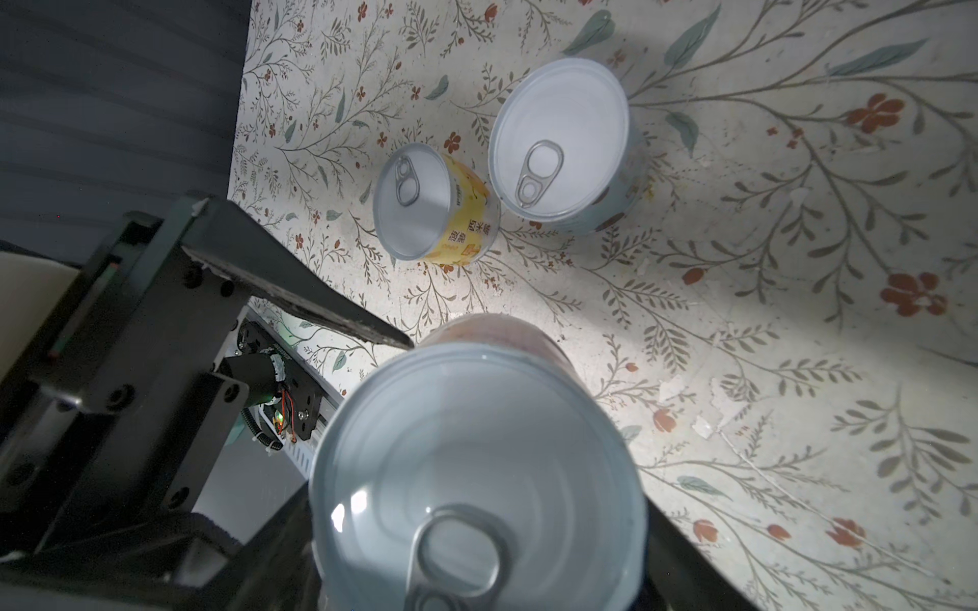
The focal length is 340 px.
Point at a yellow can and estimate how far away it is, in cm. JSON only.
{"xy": [436, 209], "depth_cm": 22.3}
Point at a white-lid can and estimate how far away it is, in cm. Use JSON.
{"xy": [477, 499], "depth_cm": 7.5}
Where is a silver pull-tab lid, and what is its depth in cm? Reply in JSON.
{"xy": [545, 156], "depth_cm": 18.0}
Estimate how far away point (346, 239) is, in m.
0.378
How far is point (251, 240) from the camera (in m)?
0.116
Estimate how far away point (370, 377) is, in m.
0.076
